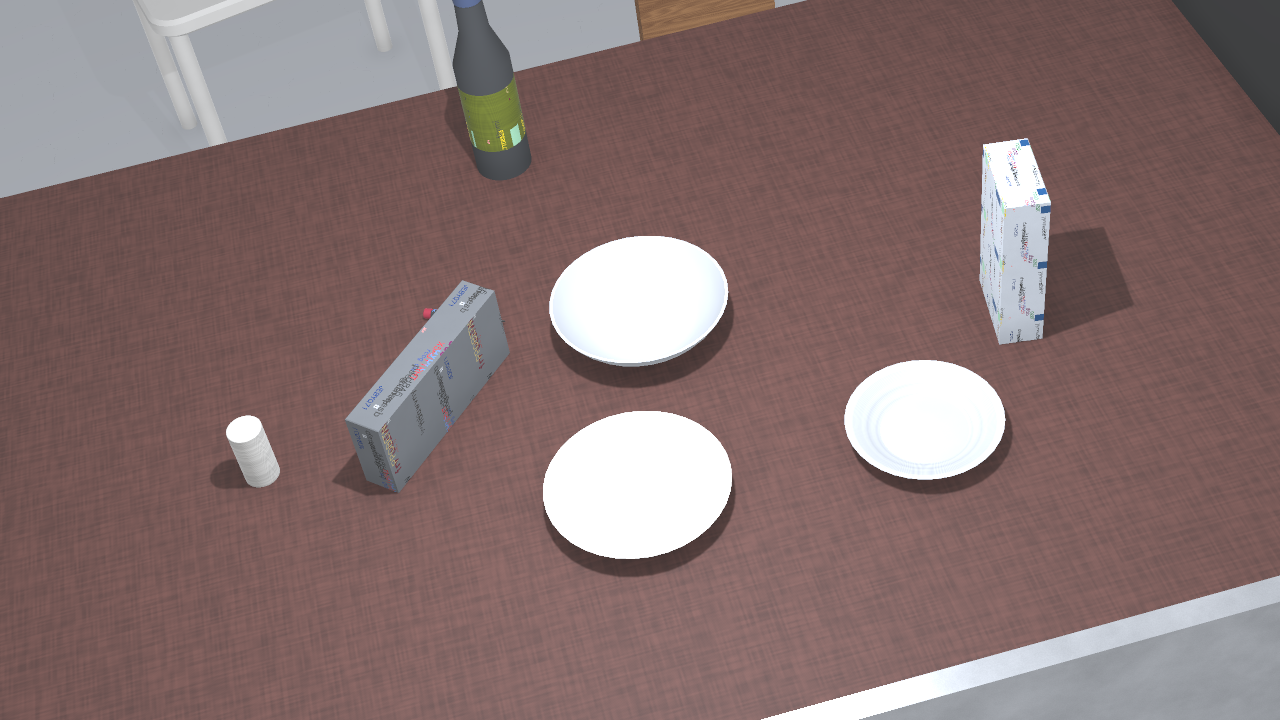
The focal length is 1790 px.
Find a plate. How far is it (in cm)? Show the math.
Location: (637, 484)
Edge pixels: (543, 485), (730, 485)
Size in the image = 730 - 543 = 187 px
True size: about 16.7 cm
Depth = focal length * true size / size in the image = 1790 * 16.7 / 187 = 159.9 cm
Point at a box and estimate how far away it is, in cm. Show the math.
Location: (428, 386)
Edge pixels: (362, 468), (496, 299)
Size in the image = sqrt((496 - 362)^2 + (468 - 299)^2) = 216 px
True size: about 20.4 cm
Depth = focal length * true size / size in the image = 1790 * 20.4 / 216 = 169.1 cm
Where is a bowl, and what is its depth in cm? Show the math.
Location: (638, 300)
Edge pixels: (550, 301), (726, 301)
Size in the image = 726 - 550 = 176 px
True size: about 17.1 cm
Depth = focal length * true size / size in the image = 1790 * 17.1 / 176 = 173.9 cm
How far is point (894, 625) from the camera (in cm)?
147.5
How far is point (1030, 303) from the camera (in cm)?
163.7
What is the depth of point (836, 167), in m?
1.873
